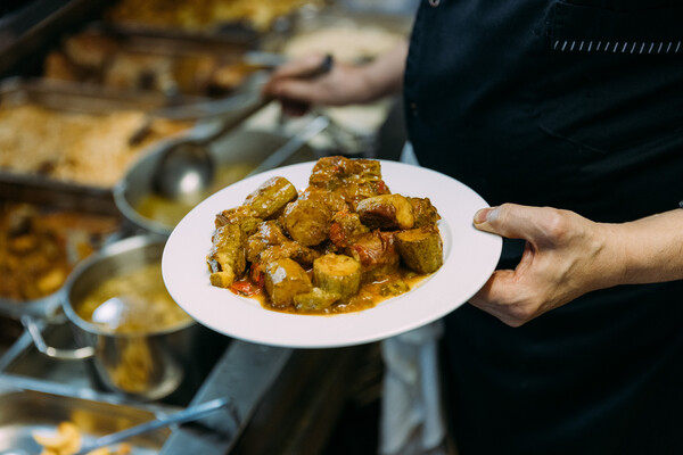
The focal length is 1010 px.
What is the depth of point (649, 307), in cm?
106.5
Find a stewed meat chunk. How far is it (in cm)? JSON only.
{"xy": [307, 222], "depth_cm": 84.9}
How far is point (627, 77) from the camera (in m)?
0.970
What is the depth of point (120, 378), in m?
1.041
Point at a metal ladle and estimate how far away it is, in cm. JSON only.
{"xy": [196, 157], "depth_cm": 134.8}
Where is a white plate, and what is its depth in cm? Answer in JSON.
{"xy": [339, 327], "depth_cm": 78.1}
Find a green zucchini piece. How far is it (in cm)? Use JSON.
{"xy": [227, 255], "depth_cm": 82.5}
